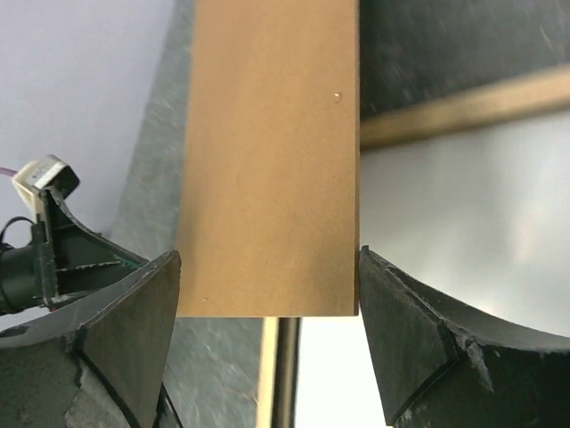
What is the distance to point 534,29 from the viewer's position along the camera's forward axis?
7.55 inches

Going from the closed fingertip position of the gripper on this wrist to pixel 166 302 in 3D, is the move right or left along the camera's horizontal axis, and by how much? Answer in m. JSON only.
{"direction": "left", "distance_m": 0.032}

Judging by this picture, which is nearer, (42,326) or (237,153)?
(42,326)

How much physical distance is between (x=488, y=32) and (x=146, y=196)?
1.491ft

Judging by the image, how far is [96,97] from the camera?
62.2cm

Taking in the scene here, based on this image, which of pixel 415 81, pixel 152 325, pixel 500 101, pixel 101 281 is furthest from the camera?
pixel 101 281

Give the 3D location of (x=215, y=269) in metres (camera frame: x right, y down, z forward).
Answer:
(-0.035, 0.028, 0.194)

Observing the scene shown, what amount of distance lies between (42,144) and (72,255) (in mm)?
394

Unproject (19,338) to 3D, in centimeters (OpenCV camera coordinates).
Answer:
(-4.7, 2.2, 6.6)

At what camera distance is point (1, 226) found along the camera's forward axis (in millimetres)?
616

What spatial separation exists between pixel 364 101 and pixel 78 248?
0.25m

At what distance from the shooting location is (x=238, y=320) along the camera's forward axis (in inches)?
13.56

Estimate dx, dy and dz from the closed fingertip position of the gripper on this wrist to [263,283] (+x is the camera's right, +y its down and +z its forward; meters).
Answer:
(-0.003, 0.014, 0.025)

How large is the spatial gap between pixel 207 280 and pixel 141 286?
9.5 centimetres

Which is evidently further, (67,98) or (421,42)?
(67,98)

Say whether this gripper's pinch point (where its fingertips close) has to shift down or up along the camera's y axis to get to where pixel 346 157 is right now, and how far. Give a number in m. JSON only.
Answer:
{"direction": "up", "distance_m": 0.041}

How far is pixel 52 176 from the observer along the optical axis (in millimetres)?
363

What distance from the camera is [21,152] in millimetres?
591

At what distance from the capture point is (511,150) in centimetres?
19.3

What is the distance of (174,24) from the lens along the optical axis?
53.7 centimetres

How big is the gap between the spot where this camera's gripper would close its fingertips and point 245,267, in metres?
0.04

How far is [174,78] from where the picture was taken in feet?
1.69

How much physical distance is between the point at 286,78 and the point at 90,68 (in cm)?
53.9

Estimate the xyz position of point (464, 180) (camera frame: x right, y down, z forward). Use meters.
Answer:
(0.096, -0.018, 0.208)

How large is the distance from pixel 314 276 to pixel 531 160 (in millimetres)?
120

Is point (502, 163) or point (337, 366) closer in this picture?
point (502, 163)

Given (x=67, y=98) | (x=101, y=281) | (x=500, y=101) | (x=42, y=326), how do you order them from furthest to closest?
(x=67, y=98), (x=101, y=281), (x=500, y=101), (x=42, y=326)
